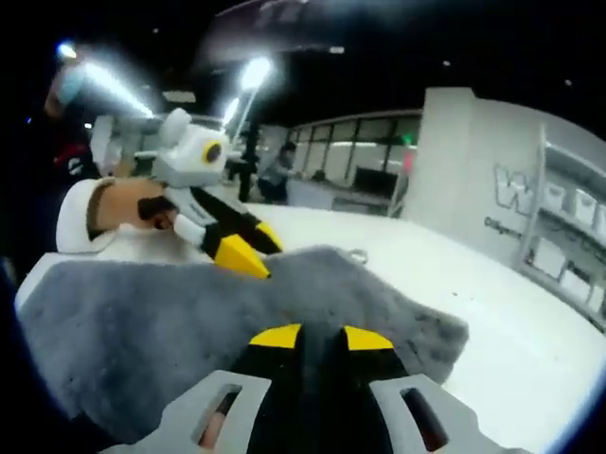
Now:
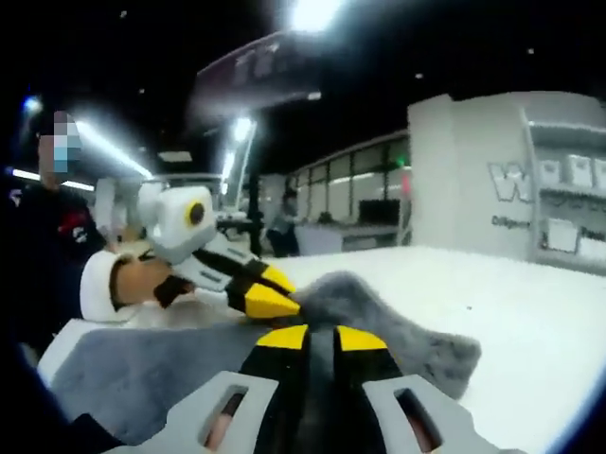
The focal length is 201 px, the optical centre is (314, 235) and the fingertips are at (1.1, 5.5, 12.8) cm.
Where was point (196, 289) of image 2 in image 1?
[178, 216]
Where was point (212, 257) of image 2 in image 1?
[207, 198]
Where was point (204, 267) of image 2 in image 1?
[194, 202]
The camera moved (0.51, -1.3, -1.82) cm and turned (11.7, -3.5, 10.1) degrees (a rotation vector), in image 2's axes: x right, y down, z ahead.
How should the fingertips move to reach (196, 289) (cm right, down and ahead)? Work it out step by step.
Same point in image 1: (178, 216)
Lens distortion: too large to triangulate
Depth ≈ 17.5 cm
Right of the camera ≈ -12.2 cm
Down from the camera ≈ 5.6 cm
Offset = (right, down, depth) - fingertips = (-12.2, 5.6, 17.5) - (1.1, 5.5, 12.8) = (-13.3, 0.1, 4.7) cm
Between the fingers? no
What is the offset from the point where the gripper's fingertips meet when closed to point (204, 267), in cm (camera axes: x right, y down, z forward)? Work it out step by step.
Same point in image 1: (194, 202)
Lens distortion: too large to triangulate
Depth ≈ 20.1 cm
Right of the camera ≈ -12.6 cm
Down from the camera ≈ 3.7 cm
Offset = (right, down, depth) - fingertips = (-12.6, 3.7, 20.1) - (1.1, 5.5, 12.8) = (-13.7, -1.8, 7.3) cm
Between the fingers? no
